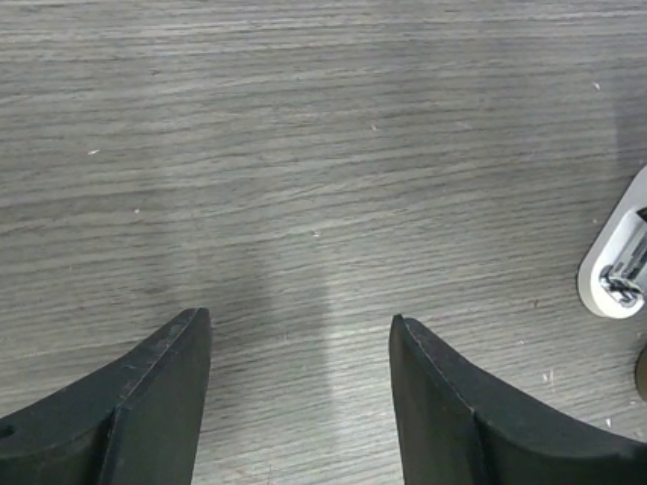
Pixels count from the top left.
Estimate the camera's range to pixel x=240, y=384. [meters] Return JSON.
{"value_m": 0.190}
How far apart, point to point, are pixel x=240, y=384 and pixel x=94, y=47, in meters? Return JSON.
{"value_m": 0.115}
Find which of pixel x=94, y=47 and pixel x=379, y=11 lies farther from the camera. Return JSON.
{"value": "pixel x=379, y=11"}
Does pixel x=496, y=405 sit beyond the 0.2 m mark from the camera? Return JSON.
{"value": false}
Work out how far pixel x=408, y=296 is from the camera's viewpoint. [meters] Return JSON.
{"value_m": 0.208}
